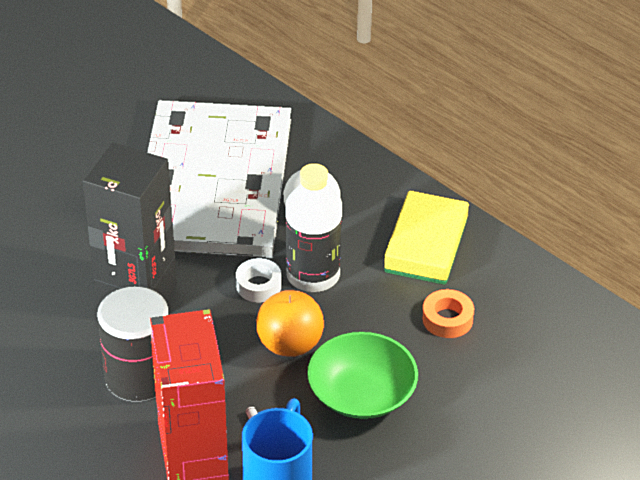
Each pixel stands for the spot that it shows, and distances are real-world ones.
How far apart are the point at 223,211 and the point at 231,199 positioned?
22 mm

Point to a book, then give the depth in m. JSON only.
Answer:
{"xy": [223, 174], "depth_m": 2.193}

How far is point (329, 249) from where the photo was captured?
6.700 feet

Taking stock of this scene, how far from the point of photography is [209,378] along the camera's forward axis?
1768 millimetres

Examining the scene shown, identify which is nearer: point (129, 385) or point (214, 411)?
point (214, 411)

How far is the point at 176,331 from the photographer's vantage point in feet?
5.942

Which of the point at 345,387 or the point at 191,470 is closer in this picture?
the point at 191,470

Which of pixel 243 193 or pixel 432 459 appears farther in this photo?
pixel 243 193

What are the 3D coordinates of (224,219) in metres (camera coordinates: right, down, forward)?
(-0.112, -0.024, 2.138)

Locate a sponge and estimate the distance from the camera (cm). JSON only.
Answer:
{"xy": [426, 237], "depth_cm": 210.6}

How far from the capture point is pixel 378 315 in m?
2.058

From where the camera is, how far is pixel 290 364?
2.005 metres

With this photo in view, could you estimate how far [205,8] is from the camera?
3759 millimetres

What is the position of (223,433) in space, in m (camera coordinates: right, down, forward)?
(-0.097, 0.194, 1.826)

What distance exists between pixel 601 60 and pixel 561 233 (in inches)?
20.06

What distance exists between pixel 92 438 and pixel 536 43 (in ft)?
6.504

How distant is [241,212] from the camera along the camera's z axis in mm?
2147

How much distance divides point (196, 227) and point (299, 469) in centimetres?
41.0

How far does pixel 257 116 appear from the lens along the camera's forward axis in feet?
7.441
